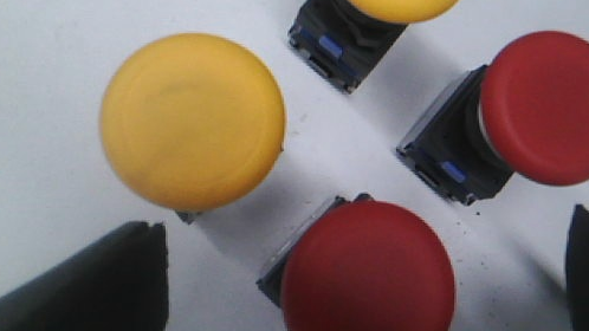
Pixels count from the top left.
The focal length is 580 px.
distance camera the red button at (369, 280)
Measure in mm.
The camera is 125 mm from the red button at (369, 280).
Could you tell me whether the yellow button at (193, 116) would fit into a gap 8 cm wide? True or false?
true
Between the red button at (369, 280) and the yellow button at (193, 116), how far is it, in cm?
I get 5 cm.
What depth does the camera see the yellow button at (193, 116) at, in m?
The depth is 0.12 m.
